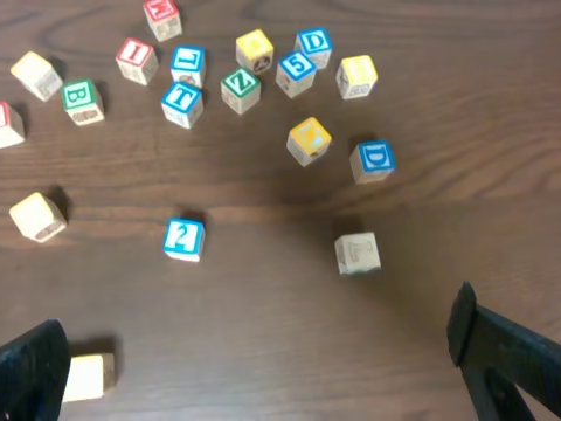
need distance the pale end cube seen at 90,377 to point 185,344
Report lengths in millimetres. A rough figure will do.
78 millimetres

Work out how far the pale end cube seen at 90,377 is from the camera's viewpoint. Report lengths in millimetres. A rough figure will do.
284 millimetres

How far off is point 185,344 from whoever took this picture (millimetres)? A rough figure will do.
327 millimetres

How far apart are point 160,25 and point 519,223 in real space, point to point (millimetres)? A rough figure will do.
423 millimetres

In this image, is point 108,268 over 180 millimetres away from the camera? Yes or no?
yes

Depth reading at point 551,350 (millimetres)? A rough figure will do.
72 millimetres

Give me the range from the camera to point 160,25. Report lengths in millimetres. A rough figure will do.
399 millimetres

